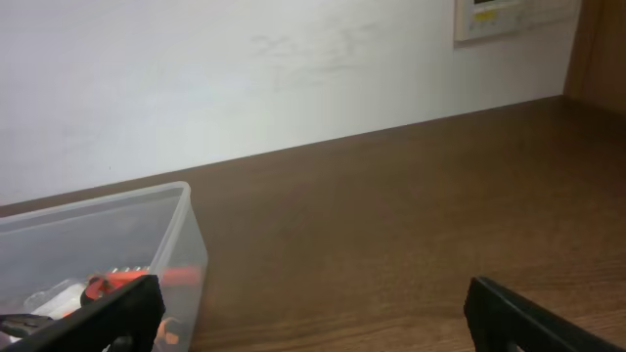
- how far till the fingertips are even with the container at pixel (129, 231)
Measure in cm. Just the number.
= 22.2
- can u tell if the container is left or right of gripper
= left
